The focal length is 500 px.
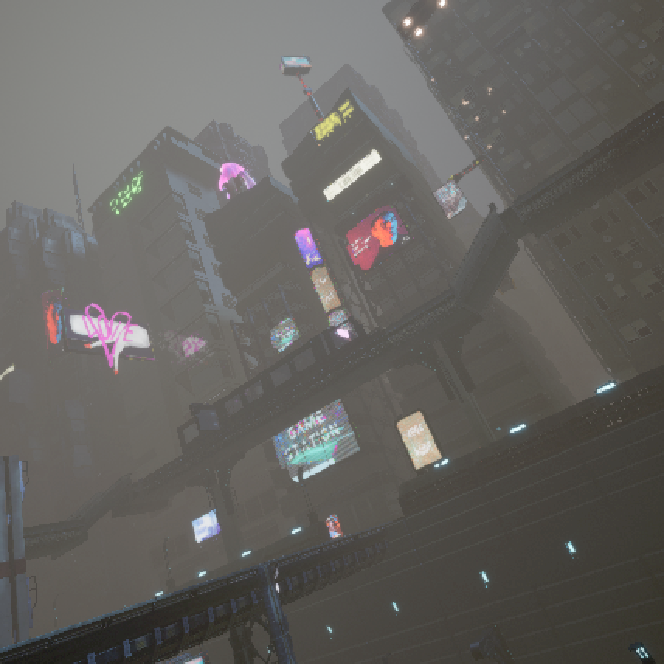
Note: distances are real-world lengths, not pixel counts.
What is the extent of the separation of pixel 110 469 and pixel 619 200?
252 feet

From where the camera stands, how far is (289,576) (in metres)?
26.7

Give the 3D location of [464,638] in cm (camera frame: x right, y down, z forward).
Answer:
(792, 1832, 3168)

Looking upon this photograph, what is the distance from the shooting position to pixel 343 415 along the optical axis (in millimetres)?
50613

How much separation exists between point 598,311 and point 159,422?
58.8 m

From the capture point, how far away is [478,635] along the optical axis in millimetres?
31284

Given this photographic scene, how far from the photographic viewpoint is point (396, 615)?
34346mm

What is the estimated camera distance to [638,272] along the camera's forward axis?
3932cm

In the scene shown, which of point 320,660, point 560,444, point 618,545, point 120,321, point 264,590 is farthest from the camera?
point 120,321

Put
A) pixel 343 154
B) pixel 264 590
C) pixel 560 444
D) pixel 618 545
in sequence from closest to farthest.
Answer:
pixel 264 590 → pixel 618 545 → pixel 560 444 → pixel 343 154

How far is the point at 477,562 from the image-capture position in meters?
32.1

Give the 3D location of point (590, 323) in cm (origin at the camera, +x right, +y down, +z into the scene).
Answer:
(2204, -95, 4351)

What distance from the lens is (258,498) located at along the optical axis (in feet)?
200

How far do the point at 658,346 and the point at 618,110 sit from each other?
20201 mm

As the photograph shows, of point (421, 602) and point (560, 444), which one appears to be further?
point (421, 602)

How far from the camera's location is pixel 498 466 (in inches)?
1276

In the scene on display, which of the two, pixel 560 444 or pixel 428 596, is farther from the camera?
pixel 428 596

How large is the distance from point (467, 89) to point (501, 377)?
2817 centimetres

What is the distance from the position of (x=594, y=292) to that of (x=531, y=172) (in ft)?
38.8

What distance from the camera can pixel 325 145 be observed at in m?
58.6

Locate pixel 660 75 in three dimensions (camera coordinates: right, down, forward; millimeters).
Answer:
(25847, -20440, 38938)

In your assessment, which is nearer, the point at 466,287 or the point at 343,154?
the point at 466,287

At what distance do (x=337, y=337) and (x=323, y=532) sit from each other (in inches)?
631
